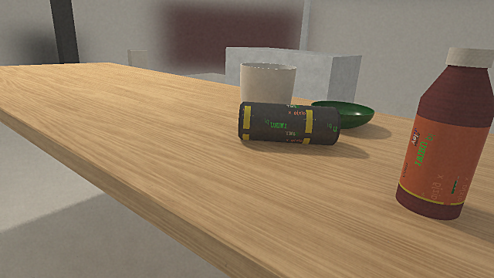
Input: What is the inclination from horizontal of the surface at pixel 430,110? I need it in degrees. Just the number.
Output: 90
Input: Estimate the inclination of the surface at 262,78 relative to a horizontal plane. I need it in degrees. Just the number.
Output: 88
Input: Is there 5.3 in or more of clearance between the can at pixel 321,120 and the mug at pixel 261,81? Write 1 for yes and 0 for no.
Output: 0
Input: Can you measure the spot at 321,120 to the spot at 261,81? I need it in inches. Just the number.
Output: 5.8
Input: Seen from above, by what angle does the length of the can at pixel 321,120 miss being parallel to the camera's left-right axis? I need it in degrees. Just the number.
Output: 3
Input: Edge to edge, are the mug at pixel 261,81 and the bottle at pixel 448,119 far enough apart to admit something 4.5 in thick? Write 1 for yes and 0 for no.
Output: 1
